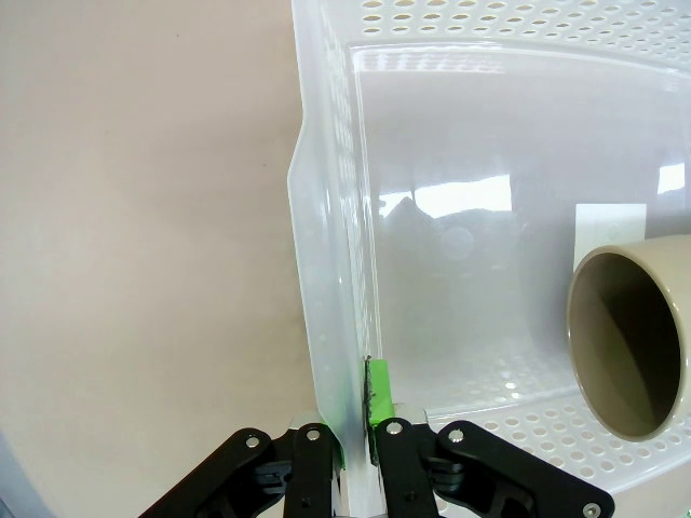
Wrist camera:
The real-world distance between point (211, 329) and the basket @ (324, 270) is approximately 13 cm.
The real-world distance between point (415, 332) and point (259, 343) is approximately 8 cm.
The real-world distance between point (12, 319) and point (390, 419) is approximately 27 cm.
The real-world distance between point (261, 399) and point (146, 66) is approximately 20 cm.
The distance from the camera to point (146, 66) is 17 cm.
The distance between the lens and the basket @ (324, 270) is 9 cm.
